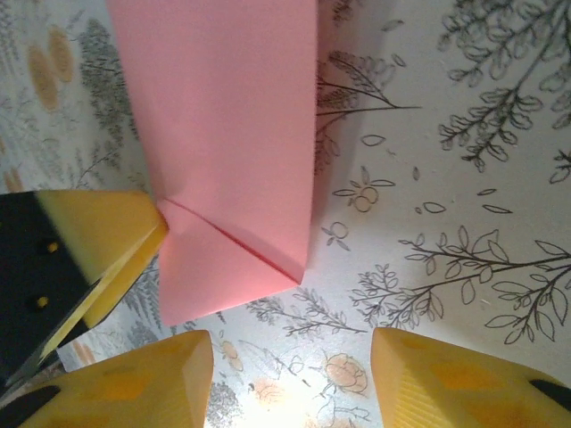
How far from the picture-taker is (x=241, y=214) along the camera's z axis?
13.2 centimetres

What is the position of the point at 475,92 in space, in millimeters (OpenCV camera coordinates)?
(41, -26, 75)

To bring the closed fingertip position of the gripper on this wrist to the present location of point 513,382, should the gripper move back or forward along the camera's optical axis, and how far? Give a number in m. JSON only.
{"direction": "back", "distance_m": 0.031}

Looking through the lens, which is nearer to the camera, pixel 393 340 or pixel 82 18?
pixel 393 340

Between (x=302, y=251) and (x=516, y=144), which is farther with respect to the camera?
(x=302, y=251)

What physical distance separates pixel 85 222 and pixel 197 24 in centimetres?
7.6

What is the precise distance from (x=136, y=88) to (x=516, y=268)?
0.152 m

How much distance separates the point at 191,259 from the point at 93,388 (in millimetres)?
98

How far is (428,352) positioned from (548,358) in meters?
0.033

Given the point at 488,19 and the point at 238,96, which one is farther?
the point at 238,96

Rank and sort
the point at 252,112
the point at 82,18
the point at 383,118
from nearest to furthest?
the point at 383,118, the point at 252,112, the point at 82,18

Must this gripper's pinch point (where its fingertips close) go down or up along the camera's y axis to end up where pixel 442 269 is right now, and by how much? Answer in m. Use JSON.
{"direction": "up", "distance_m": 0.021}

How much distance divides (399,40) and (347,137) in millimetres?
27

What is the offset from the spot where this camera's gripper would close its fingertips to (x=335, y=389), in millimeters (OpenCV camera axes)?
(17, 33, 42)

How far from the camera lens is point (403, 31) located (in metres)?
0.080

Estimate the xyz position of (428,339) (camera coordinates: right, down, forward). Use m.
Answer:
(0.033, 0.030, 0.081)

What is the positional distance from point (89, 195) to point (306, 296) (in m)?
0.085

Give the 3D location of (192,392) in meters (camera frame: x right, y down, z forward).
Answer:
(-0.021, 0.039, 0.076)

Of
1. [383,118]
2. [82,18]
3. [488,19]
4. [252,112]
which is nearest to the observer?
[488,19]

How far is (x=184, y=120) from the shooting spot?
5.26 inches

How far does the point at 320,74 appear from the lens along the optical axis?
0.317ft

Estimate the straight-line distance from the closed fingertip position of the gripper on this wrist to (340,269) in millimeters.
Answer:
32

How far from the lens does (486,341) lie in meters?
0.091

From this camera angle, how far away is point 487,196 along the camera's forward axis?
0.261 ft

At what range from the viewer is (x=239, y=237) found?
137mm

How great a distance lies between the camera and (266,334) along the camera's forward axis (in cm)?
15.4

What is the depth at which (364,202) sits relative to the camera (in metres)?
0.101
